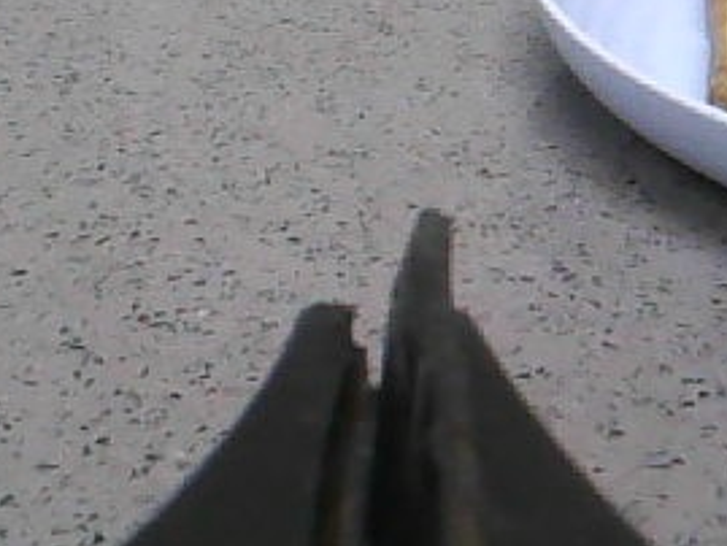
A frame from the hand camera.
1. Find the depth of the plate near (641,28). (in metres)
0.356
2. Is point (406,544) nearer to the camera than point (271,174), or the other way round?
point (406,544)
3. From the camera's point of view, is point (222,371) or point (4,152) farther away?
point (4,152)
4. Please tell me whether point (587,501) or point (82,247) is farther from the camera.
point (82,247)
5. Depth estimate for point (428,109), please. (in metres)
0.327
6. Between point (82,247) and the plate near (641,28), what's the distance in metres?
0.169
